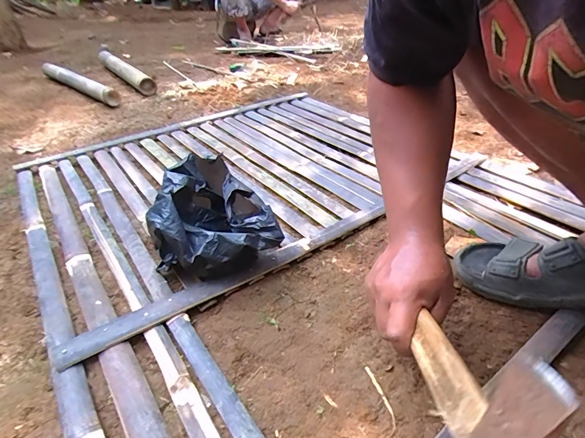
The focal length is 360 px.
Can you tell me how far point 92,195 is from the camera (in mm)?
762

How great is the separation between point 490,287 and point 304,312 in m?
0.264

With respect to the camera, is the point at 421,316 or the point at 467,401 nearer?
the point at 467,401

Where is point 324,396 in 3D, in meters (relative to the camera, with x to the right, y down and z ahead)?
(0.036, 0.197, 0.401)

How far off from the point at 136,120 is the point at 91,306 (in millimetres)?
892

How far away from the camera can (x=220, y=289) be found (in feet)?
1.690

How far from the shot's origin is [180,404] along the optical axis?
386 mm

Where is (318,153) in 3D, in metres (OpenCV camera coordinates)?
(0.066, -0.165, 0.905)

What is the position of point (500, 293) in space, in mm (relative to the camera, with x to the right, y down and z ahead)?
(289, 104, 505)

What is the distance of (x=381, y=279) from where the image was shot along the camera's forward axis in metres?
0.381

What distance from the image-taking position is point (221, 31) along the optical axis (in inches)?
92.35

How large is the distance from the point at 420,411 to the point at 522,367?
0.666 ft

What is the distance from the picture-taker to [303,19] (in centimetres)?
241.4

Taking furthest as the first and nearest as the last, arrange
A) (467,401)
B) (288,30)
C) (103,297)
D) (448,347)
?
(288,30) > (103,297) > (448,347) > (467,401)

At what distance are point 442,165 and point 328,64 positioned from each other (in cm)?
148.7

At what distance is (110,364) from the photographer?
1.401 ft

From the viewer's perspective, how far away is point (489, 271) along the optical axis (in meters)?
0.516

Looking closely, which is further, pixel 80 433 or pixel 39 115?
pixel 39 115

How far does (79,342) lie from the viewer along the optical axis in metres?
0.437

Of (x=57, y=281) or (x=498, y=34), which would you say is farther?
(x=57, y=281)

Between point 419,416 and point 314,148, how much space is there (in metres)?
0.673

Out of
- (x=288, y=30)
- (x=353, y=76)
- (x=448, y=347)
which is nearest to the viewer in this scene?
(x=448, y=347)

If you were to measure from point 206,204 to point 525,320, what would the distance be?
0.492m
